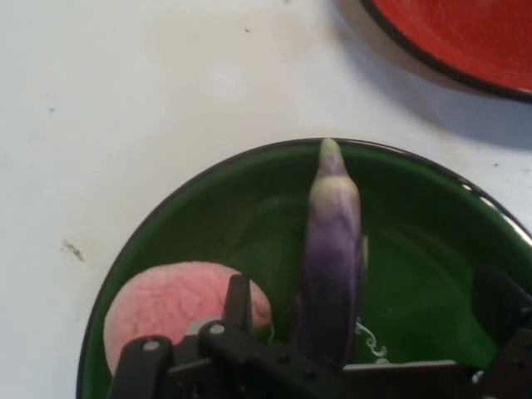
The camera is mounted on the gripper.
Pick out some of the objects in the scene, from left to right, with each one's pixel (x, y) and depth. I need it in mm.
- pink oval object: [164, 300], 204 mm
- purple eggplant: [326, 308], 208 mm
- green bowl: [426, 227], 236 mm
- red plate: [486, 45], 260 mm

